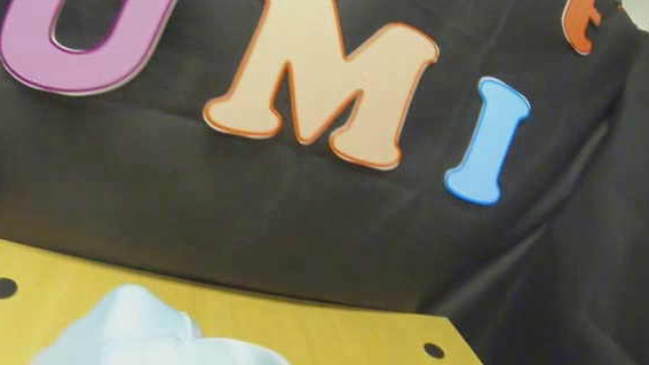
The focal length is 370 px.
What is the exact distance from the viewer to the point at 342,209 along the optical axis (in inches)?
24.52

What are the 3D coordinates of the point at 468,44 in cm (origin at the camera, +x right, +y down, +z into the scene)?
(26.2, -30.2, 60.0)

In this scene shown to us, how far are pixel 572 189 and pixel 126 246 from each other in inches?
39.78

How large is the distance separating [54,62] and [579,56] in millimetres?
1054

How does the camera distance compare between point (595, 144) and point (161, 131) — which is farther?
point (595, 144)

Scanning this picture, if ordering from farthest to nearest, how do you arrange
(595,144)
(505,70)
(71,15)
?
(595,144) > (505,70) > (71,15)

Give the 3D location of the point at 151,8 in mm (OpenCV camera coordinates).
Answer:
(-210, -268, 386)

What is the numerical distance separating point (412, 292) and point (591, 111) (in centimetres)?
73.6

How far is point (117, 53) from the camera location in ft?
1.306

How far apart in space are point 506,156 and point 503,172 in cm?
4.0

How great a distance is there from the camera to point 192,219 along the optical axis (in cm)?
54.4

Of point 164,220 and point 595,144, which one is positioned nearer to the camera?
point 164,220

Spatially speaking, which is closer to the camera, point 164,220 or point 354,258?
point 164,220

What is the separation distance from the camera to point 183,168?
0.507 meters

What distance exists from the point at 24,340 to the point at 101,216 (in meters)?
0.248

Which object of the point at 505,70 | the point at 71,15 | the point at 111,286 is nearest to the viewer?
the point at 71,15

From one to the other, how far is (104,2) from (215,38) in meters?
0.170

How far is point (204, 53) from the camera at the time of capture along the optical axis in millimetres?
451

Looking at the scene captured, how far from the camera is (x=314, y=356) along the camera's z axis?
1.733ft

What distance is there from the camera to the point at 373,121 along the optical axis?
1.897ft

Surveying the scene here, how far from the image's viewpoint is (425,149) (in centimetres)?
63.4

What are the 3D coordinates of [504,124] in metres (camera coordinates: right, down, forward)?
(0.362, -0.150, 0.681)

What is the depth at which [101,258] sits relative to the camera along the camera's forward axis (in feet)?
1.727
